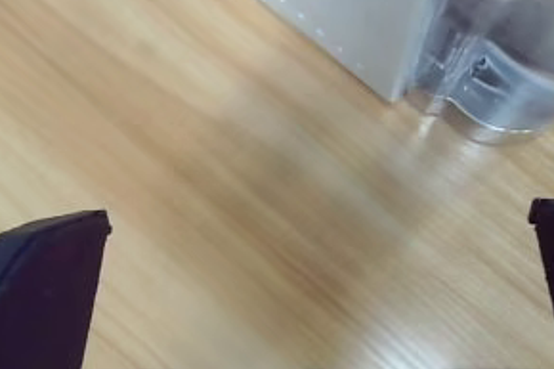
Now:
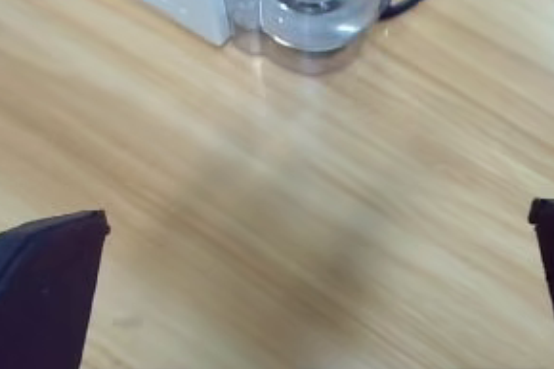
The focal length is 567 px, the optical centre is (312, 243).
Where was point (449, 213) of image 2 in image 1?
out of view
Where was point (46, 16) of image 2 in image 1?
[203, 45]
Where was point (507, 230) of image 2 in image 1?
out of view
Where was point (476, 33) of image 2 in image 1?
out of view
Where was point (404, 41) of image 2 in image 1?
out of view
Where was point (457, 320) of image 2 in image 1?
out of view
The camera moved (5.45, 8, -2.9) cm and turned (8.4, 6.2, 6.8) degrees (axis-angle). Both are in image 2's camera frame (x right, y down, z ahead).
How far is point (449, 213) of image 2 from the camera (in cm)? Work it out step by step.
Same point in image 1: out of view, so can't triangulate
Depth ≈ 30.8 cm
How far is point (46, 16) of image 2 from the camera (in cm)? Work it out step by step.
Same point in image 1: (203, 45)
Lens distortion: small
Corrected for the turn = (203, 45) rotated by (-8.4, -6.2, -6.8) degrees = (125, 148)
Parallax in y = 148 - 16 = 132 px
Pixels from centre = 148 - 243 = -95 px
Depth = (focal length · move down - pixels from centre · move ahead) / parallax = (567 · 8 - (-95) · (-2.9)) / 132 = (4536 - 275.5) / 132 = 4260.5 / 132 = 32.3 cm
